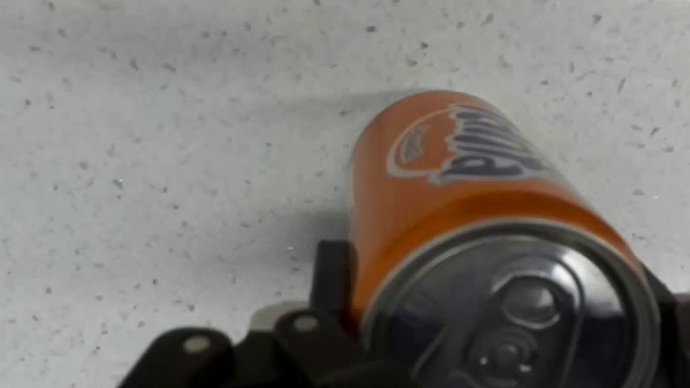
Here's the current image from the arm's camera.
the spot at (x=616, y=356) depth from viewpoint (m): 0.132
distance from camera to the spot at (x=514, y=110) (m): 0.215
the spot at (x=53, y=243) z distance from camera (m): 0.236
the spot at (x=192, y=241) range from camera (m): 0.235
the spot at (x=514, y=110) ↔ the spot at (x=616, y=356) distance (m): 0.101
the spot at (x=637, y=155) z distance from camera (m): 0.220
